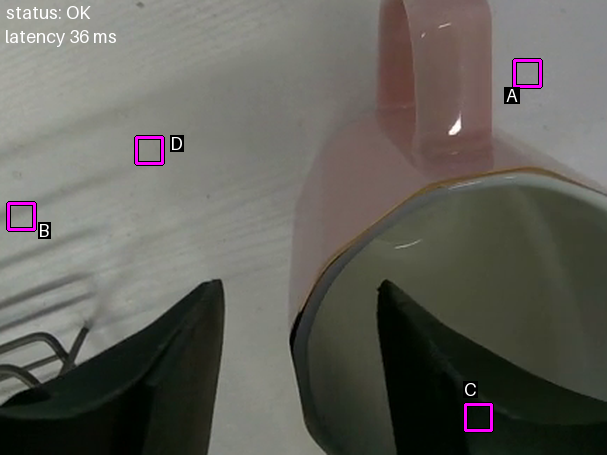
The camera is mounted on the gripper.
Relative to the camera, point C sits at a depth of 61 mm.
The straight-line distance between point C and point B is 202 mm.
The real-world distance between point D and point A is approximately 141 mm.
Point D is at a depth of 205 mm.
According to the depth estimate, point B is 215 mm from the camera.
